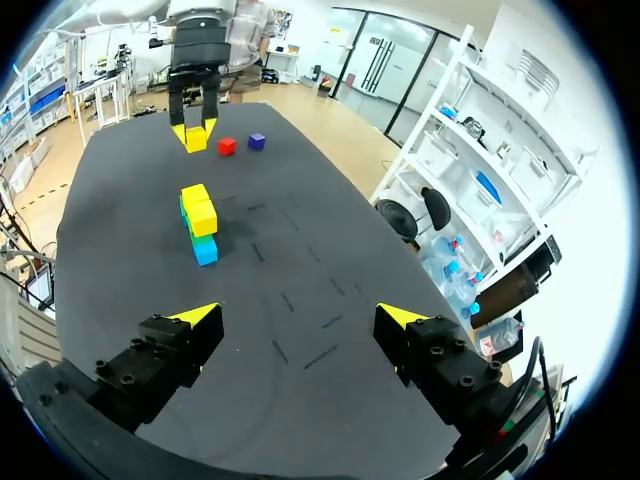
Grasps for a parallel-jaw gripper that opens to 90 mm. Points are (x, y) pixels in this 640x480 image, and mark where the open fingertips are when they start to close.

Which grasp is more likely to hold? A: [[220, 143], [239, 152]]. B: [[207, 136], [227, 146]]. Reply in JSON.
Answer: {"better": "A", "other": "finger_hits_object"}

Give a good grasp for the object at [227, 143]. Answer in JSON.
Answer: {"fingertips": [[215, 144], [238, 154]]}

